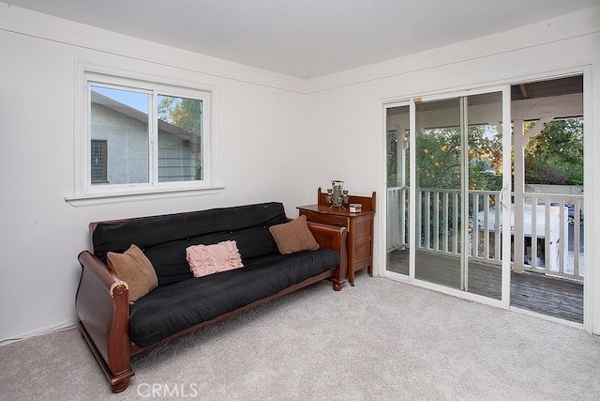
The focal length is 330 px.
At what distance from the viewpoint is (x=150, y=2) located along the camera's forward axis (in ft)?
7.64

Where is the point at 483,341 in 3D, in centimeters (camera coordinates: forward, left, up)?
(245, -135, -104)

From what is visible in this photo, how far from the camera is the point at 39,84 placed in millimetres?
2498

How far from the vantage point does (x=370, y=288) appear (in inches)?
138

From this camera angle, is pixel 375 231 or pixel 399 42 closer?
pixel 399 42

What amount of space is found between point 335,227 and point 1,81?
9.74ft

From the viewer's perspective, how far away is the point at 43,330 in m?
2.58

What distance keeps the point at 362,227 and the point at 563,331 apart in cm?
190

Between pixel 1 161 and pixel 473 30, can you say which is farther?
pixel 473 30

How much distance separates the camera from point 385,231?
387 centimetres

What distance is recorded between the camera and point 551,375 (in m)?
2.05

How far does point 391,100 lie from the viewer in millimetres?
3695

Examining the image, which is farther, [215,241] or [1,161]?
[215,241]

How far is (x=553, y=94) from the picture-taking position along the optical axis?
4.17 meters

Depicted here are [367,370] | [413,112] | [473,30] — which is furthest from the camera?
[413,112]

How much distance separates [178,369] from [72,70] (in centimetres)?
239

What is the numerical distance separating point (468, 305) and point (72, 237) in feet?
11.5

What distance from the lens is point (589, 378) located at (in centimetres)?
201

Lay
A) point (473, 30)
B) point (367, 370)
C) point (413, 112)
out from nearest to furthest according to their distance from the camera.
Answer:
point (367, 370) → point (473, 30) → point (413, 112)

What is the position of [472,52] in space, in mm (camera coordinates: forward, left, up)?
(3068, -1601, 1371)

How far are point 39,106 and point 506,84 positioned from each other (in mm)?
3836

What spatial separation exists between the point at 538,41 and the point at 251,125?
2.82 meters

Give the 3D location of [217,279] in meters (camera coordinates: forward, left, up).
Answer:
(2.64, 0.65, -0.63)
